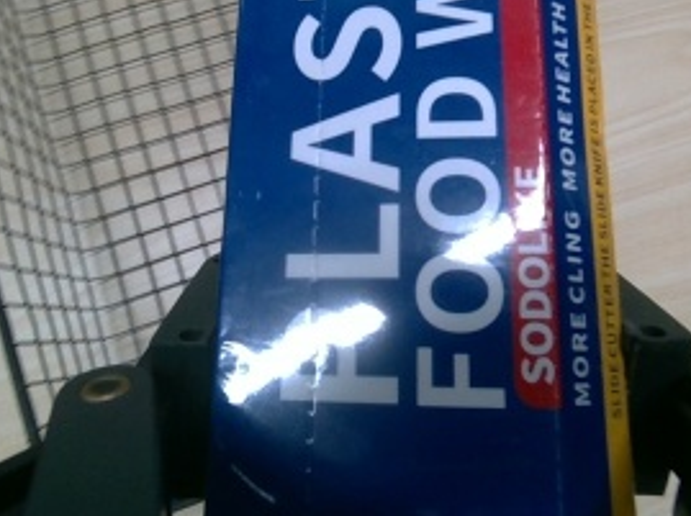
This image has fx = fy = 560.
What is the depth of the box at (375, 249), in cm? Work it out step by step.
True size ≈ 4.9 cm
Edge pixels: (222, 249), (610, 249)
Size in the image = 610 - 222 = 388 px
Distance = focal length × true size / size in the image = 560 × 4.9 / 388 = 7.1 cm
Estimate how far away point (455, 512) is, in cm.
6.3
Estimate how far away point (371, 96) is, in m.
0.074
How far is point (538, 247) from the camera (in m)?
0.069
